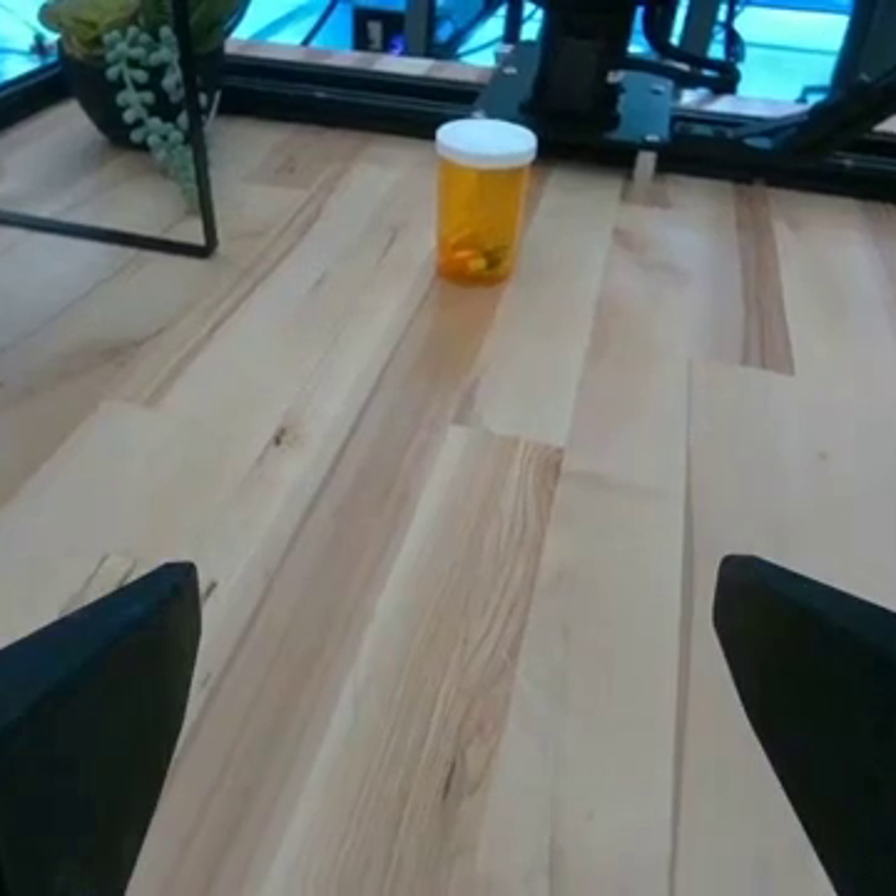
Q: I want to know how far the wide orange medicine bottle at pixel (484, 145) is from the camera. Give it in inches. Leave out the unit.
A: 14.1
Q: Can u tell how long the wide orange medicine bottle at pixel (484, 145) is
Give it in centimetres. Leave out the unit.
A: 7.3
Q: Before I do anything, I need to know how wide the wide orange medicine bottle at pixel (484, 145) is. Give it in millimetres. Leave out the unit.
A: 39
